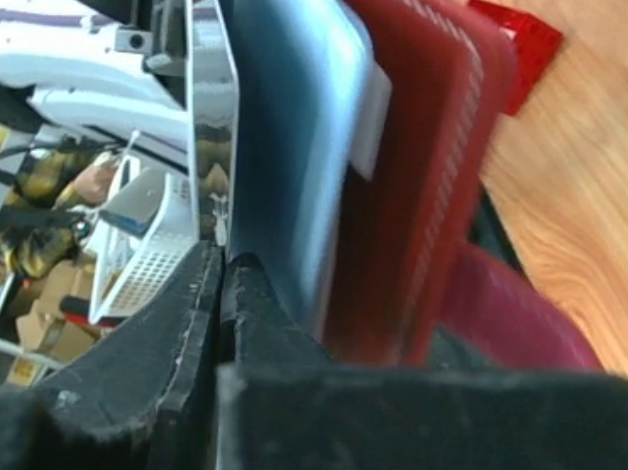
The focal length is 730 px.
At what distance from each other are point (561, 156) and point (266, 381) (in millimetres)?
438

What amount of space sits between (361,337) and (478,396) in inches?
3.98

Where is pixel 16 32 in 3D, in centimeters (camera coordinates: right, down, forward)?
(-20.8, -14.0, 48.0)

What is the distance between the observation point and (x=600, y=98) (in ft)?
1.42

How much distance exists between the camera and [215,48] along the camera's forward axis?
13.0 cm

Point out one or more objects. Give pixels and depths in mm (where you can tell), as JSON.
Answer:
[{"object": "thin glossy card", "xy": [210, 75]}, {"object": "card holder", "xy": [424, 159], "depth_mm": 116}]

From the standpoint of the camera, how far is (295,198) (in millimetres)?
122

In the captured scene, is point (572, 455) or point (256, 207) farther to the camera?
point (256, 207)

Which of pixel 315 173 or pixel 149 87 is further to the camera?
pixel 149 87

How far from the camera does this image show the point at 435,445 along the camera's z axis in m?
0.03

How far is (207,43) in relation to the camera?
0.433 feet

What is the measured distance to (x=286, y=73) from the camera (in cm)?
12.0

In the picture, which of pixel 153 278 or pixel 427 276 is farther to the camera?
pixel 153 278

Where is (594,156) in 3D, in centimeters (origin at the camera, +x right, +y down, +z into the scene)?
(15.7, -4.5, 41.8)

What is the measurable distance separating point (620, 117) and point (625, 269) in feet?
0.31

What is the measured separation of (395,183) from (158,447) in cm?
7.5

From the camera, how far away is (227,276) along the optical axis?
12.2 cm

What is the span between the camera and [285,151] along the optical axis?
124mm
